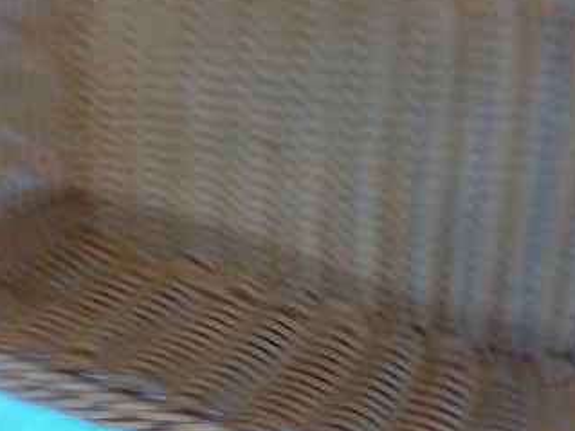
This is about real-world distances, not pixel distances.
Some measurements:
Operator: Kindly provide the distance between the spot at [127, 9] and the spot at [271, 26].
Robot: Approx. 2.6 inches.
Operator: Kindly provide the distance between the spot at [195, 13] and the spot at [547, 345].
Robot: Approx. 7.9 inches.
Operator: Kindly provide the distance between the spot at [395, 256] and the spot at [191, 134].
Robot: Approx. 4.1 inches.
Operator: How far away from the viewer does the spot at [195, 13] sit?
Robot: Approx. 18.5 inches.
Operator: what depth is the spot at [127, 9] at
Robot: Approx. 19.0 inches.
